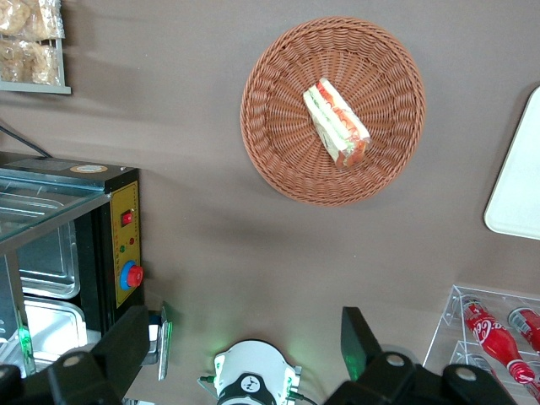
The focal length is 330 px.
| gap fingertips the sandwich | 376 millimeters. |
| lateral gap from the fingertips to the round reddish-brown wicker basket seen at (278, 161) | Right by 26 millimeters. |
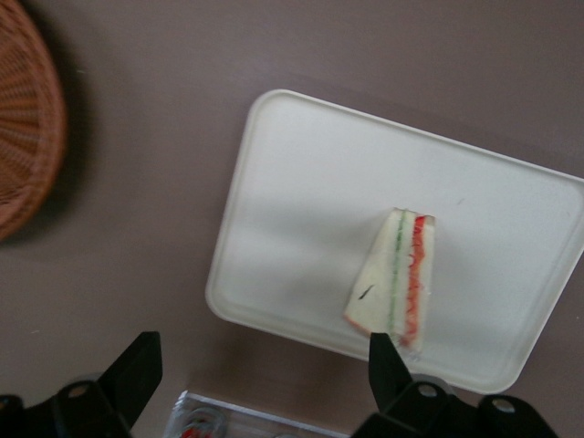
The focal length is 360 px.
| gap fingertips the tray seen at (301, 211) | 241 millimeters. |
